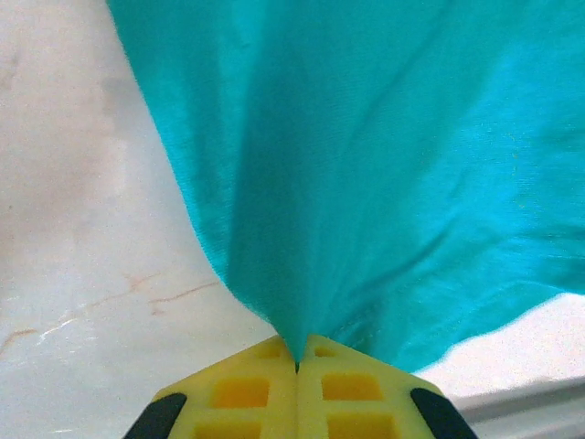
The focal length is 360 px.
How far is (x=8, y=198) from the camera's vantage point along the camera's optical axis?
0.074m

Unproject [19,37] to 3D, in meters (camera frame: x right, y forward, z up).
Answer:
(-0.052, 0.068, 0.035)

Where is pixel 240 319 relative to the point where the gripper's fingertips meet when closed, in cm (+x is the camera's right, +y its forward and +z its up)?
(-1.6, 0.3, 0.8)

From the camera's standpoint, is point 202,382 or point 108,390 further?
point 108,390

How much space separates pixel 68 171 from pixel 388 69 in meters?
0.079

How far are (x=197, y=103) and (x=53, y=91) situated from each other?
28mm

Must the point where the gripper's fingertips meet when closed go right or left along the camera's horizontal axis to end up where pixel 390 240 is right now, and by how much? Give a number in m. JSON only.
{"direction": "right", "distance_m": 0.028}

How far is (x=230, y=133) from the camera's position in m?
0.084

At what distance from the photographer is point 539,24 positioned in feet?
0.331

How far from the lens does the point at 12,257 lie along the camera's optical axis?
0.077 meters

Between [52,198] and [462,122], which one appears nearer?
[52,198]

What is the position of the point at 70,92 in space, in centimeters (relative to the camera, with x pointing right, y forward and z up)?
(-4.5, 7.3, 2.6)

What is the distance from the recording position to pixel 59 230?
0.258ft

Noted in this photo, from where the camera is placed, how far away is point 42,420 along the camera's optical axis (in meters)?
0.088

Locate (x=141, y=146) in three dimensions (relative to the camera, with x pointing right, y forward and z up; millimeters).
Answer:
(-34, 79, 16)

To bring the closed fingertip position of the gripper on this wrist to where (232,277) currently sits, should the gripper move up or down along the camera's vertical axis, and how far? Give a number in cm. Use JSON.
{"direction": "up", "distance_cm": 2.0}

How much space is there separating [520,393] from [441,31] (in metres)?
0.136

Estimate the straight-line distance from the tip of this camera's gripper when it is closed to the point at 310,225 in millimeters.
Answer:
33

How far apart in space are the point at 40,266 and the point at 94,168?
2.5 centimetres

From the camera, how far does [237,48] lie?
3.06 inches

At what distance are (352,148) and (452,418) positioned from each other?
63 mm

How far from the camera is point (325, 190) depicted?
0.094 m

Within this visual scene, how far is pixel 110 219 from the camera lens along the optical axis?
0.081 metres

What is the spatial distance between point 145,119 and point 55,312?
0.049 meters

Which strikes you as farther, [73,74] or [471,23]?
[471,23]
